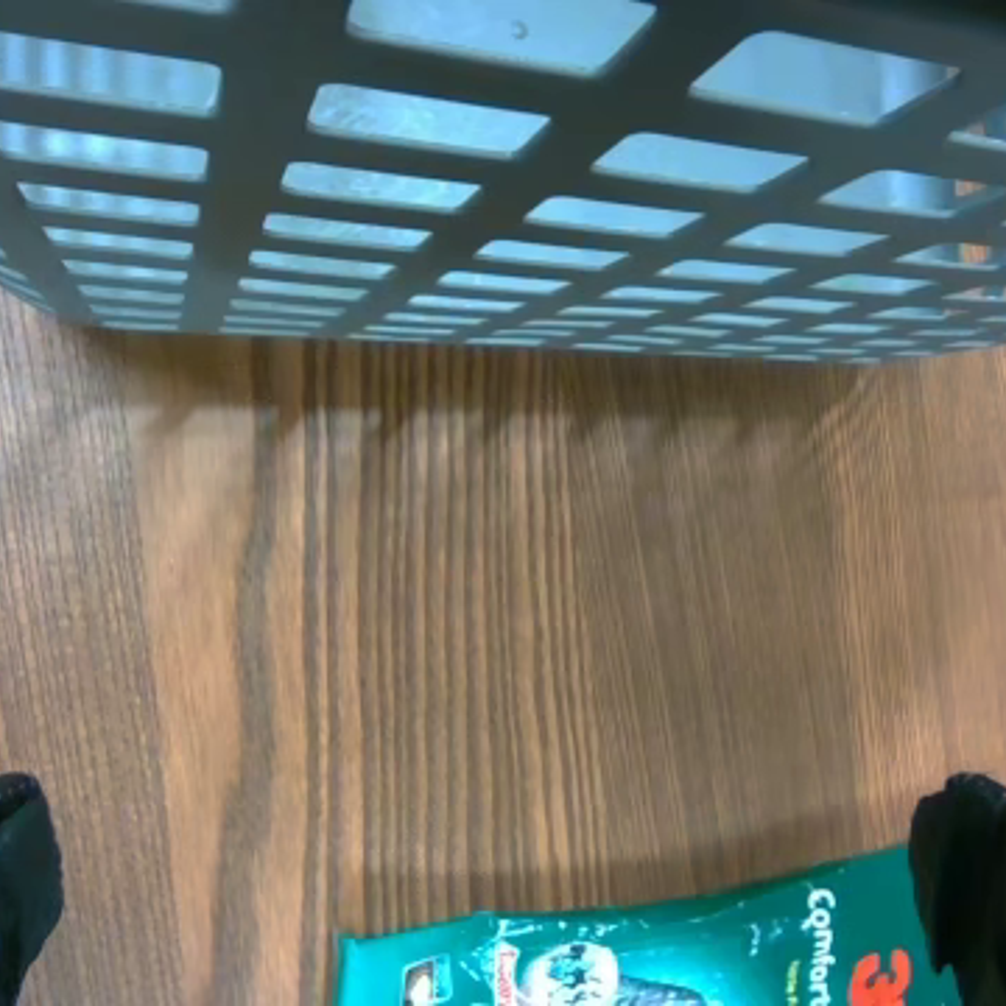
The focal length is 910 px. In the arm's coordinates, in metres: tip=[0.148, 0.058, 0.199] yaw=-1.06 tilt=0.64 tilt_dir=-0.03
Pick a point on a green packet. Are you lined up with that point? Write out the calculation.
Green packet: pixel (803, 940)
Spot straight below the gripper: (253, 655)
Offset right in the image ≈ 0.204 m
Offset up in the image ≈ -0.110 m
Image right, in the arm's axes = (cos(yaw), sin(yaw)) = (cos(-1.06), sin(-1.06)) = (0.489, -0.872)
Image up, in the arm's axes = (-sin(yaw), cos(yaw)) = (0.872, 0.489)
Move = offset right × image right + offset up × image up = 0.204 × (0.489, -0.872) + (-0.110) × (0.872, 0.489) = (0.004, -0.232) m
Goal = tip + move = (0.148, 0.058) + (0.004, -0.232) = (0.152, -0.174) m
Distance to move = √(0.004² + (-0.232)²) = 0.232 m
Lined up (within 0.02 m)? 0.232 ≥ 0.02, so no
